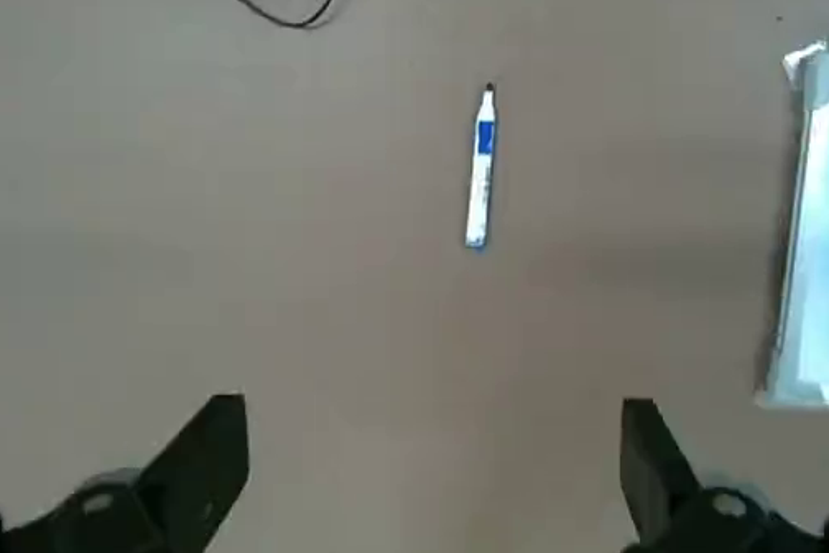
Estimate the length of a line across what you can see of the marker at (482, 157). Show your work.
Real span ≈ 13.8 cm
Endpoints: (475, 248), (489, 84)
Span in the image = √((489 - 475)² + (248 - 84)²) = 165 px
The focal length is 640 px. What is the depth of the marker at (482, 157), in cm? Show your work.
Distance = focal length · real span / span in the image = 640 · 13.8 / 165 = 53.5 cm
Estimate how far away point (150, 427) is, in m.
0.589
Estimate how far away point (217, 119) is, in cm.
54.2
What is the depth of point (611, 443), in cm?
57.1
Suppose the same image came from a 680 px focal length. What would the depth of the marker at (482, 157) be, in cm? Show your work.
Distance = focal length · real span / span in the image = 680 · 13.8 / 165 = 56.9 cm
